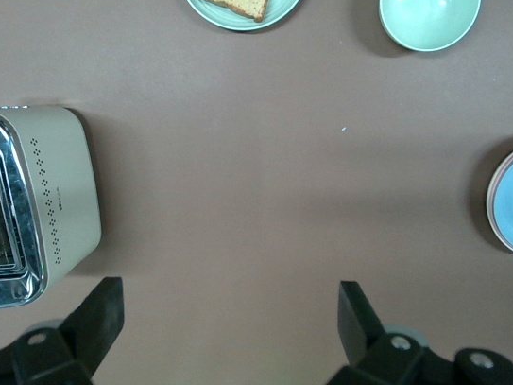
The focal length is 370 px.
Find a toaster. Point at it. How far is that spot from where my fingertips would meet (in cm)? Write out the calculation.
Where the fingertips would meet: at (231, 300), depth ≈ 16.4 cm
Toaster: at (23, 185), depth ≈ 43.2 cm
Forward = object depth − fingertip depth = 43.2 − 16.4 = 26.8 cm
Right of the fingertips ≈ -26.4 cm
Down from the fingertips ≈ -3.4 cm
Distance = √(forward² + right² + down²) = √(26.8² + (-26.4)² + (-3.4)²) = 37.8 cm
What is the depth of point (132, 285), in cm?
63.6
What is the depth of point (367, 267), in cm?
61.2
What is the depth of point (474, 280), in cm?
60.8
